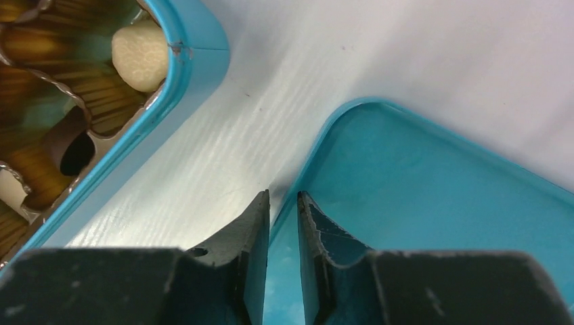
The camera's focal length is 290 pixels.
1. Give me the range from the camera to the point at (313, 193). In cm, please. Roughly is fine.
15 centimeters
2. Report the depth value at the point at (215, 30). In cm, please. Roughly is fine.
12 centimeters
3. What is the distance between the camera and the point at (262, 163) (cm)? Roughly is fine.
15 centimeters
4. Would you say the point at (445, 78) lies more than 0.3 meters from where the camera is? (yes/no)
no
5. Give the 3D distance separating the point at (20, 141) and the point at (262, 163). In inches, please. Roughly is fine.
4 inches
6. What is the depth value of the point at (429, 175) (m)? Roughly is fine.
0.14 meters
